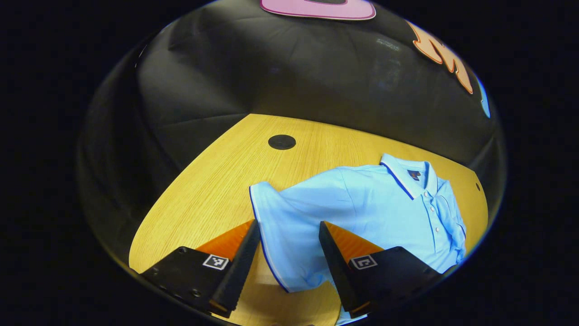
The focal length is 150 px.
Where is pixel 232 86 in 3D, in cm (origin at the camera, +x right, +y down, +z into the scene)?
(-14.8, -23.2, 29.7)

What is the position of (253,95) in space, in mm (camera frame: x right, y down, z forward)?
(-93, -205, 321)

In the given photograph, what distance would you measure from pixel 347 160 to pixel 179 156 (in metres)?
0.539

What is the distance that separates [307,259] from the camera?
111 mm

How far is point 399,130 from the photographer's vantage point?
0.298 meters

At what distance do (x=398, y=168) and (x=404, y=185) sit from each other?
1.94 inches

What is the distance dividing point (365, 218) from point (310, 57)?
13.76 inches

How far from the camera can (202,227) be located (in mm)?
124

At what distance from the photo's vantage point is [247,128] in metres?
0.298

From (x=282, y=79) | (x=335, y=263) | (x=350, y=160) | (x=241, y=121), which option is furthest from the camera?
(x=241, y=121)

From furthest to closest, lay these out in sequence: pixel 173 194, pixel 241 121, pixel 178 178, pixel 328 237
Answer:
pixel 241 121
pixel 178 178
pixel 173 194
pixel 328 237

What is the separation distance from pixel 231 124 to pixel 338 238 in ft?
1.309

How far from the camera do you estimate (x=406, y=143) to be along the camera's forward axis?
321mm

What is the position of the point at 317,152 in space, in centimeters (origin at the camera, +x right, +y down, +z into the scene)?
(4.7, -2.7, 24.7)

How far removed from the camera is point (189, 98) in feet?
0.946

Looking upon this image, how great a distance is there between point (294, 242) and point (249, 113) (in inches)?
14.38

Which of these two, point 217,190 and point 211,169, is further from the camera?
point 211,169

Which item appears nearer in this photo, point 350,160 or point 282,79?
point 350,160

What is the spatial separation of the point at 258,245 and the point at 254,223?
0.025 metres

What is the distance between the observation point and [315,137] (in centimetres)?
28.9

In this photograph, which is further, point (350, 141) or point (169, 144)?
point (169, 144)

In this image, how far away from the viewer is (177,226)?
116 millimetres

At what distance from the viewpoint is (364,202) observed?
0.175 m
